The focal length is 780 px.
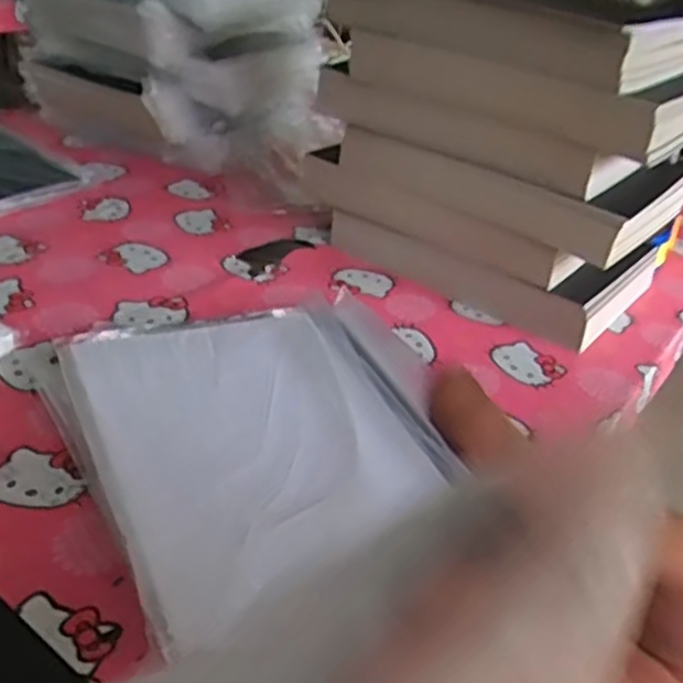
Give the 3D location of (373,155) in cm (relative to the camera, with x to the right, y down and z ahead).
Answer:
(4.3, -24.2, 101.1)

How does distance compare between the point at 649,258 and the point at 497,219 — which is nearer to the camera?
the point at 497,219

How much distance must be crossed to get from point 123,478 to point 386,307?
452mm

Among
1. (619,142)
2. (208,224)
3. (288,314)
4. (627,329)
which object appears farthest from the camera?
(208,224)

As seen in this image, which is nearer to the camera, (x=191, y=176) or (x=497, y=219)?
(x=497, y=219)

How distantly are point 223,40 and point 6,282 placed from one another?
0.513 metres

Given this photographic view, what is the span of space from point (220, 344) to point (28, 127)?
2.780 feet

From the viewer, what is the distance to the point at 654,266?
45.59 inches

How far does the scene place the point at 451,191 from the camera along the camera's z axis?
0.951 m

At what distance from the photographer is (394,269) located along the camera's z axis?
3.526 feet

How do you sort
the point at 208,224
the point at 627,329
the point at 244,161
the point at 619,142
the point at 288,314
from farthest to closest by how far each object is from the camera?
the point at 244,161 > the point at 208,224 > the point at 627,329 > the point at 288,314 > the point at 619,142

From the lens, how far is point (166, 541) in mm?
581

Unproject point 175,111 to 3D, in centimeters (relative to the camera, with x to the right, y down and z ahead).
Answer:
(-26.5, -36.8, 124.7)

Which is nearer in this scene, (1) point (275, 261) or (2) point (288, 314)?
(2) point (288, 314)

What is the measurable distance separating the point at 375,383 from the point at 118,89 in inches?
30.70

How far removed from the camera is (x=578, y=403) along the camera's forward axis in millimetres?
834

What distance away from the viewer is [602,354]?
92.0 centimetres

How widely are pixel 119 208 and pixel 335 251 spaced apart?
32.9cm

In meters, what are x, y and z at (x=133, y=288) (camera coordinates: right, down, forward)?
(-0.250, -0.065, 0.946)

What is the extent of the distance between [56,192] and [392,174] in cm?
50.1

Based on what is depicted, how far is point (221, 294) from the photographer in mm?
962

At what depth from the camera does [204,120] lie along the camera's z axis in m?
1.261

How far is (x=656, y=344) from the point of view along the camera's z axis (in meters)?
0.979
